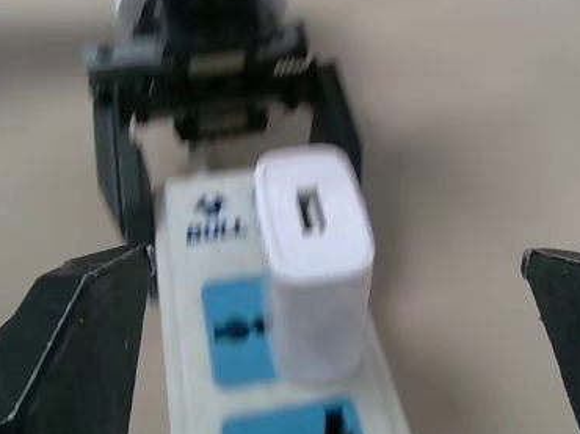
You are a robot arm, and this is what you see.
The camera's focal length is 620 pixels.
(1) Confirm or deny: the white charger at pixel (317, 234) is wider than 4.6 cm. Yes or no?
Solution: no
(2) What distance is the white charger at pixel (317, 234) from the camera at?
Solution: 14.6 cm
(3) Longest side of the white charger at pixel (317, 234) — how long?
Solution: 6.0 cm
